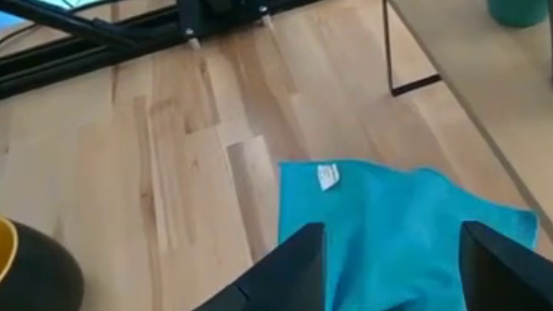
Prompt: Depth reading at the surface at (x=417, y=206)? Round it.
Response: 18 inches

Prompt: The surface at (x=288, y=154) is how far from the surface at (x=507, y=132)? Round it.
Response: 11 inches

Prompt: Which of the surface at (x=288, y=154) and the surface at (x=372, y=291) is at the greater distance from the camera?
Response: the surface at (x=288, y=154)

